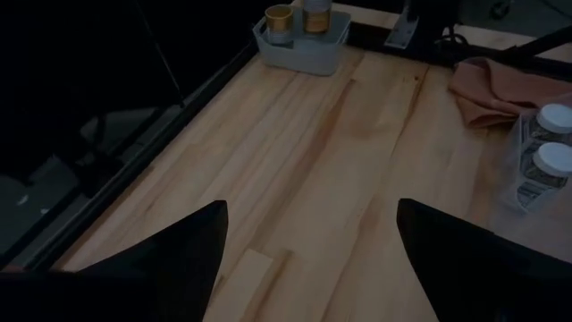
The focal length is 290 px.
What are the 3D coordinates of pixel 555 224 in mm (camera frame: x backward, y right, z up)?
(-411, 384, -88)

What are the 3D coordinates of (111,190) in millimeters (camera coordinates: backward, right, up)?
(-498, -306, -47)

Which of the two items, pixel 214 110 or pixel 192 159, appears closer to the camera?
pixel 192 159

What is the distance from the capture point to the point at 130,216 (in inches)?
18.86

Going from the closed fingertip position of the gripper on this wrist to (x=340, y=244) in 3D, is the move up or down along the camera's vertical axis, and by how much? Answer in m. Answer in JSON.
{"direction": "down", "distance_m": 0.099}

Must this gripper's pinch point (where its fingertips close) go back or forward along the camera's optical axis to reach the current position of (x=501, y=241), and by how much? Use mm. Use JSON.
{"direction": "back", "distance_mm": 38}

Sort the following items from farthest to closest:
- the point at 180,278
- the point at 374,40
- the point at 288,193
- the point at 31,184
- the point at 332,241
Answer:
the point at 31,184, the point at 374,40, the point at 288,193, the point at 332,241, the point at 180,278

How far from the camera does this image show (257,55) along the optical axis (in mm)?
716

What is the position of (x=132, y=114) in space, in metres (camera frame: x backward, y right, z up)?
(-1.867, -1.007, 0.316)

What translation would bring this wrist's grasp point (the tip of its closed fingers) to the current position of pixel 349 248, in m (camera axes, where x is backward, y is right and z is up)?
(-0.307, 0.078, -0.103)

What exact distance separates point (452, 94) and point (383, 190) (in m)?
0.285

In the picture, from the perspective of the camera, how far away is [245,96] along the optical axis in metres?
0.628

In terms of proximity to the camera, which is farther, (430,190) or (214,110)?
(214,110)

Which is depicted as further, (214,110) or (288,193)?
(214,110)

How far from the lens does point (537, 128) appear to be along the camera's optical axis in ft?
1.305

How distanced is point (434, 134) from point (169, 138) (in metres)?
0.503

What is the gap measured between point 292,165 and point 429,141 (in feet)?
0.820

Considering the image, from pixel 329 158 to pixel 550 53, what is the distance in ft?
1.809

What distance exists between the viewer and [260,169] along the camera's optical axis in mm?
511

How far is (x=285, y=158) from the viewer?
52.0 centimetres

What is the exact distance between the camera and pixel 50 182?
1.604 metres

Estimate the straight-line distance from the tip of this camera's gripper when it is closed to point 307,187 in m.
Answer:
0.374

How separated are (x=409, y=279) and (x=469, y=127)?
12.45 inches

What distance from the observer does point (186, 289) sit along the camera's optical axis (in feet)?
0.239

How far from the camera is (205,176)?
0.512 metres

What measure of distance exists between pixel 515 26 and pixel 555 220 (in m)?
2.257

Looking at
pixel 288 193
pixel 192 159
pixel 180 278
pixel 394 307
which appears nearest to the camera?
pixel 180 278
